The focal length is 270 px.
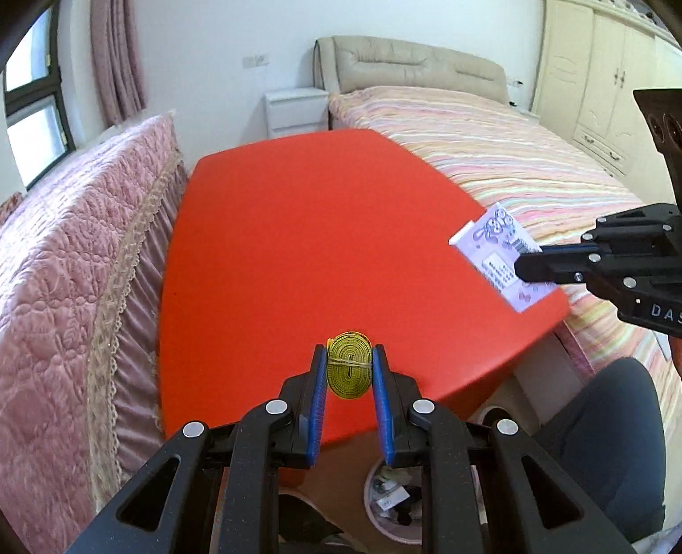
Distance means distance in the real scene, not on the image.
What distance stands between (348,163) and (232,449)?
1.883 ft

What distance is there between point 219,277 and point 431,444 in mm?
326

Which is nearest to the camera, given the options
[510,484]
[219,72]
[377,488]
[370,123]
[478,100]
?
[510,484]

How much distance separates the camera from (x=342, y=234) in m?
0.380

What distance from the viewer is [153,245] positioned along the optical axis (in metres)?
0.395

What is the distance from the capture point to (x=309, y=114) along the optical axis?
55.49 inches

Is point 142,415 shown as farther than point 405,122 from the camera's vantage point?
No

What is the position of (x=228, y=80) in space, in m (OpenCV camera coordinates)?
(-0.749, -1.300, 1.353)

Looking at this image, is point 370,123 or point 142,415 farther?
point 370,123

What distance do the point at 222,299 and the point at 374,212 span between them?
258 mm

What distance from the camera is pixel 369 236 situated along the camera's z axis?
378 millimetres

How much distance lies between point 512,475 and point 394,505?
1.967ft

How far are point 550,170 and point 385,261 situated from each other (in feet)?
3.347

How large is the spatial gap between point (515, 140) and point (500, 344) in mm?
1320

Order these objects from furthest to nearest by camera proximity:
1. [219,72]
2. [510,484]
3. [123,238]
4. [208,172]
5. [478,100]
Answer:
[478,100] > [219,72] > [208,172] > [123,238] > [510,484]

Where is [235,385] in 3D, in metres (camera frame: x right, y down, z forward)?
(-0.100, 0.101, 0.230)

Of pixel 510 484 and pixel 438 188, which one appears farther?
pixel 438 188

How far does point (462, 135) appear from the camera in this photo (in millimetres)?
965

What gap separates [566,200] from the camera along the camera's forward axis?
24.94 inches

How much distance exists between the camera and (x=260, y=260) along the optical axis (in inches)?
13.64

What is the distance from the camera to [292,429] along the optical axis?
7.3 cm

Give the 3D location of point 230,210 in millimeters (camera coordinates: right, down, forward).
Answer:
(-190, -115, 436)

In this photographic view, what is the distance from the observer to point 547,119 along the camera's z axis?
74.70 inches
